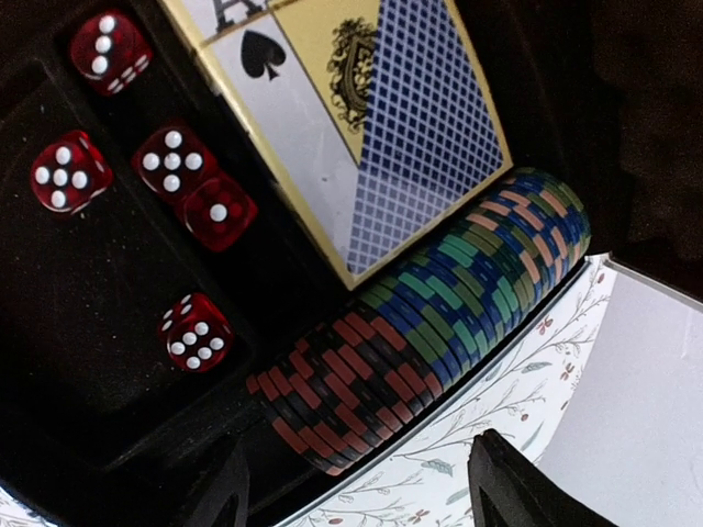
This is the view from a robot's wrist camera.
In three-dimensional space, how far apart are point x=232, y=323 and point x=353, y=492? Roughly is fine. approx 12 cm
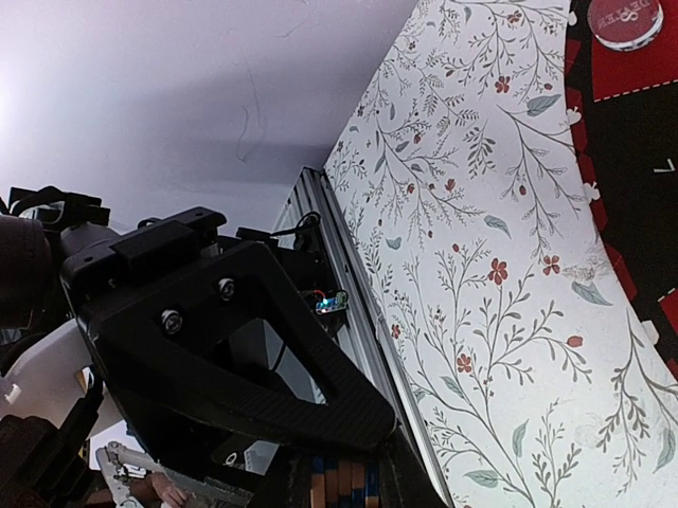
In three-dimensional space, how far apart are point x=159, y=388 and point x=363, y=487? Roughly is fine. approx 6 cm
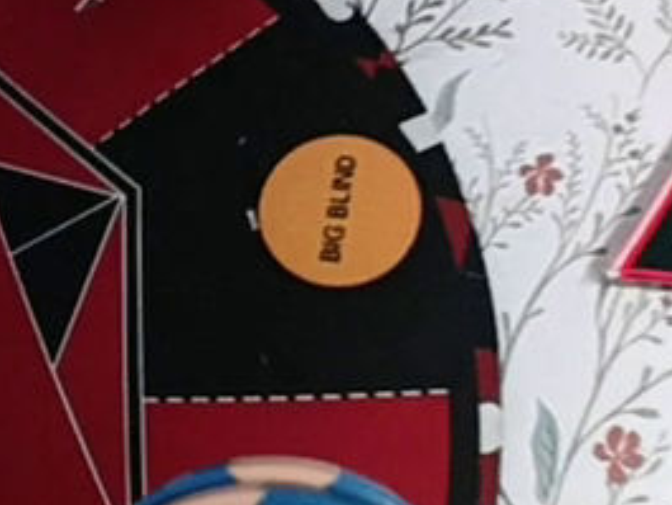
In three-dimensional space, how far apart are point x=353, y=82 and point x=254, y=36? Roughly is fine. approx 4 cm
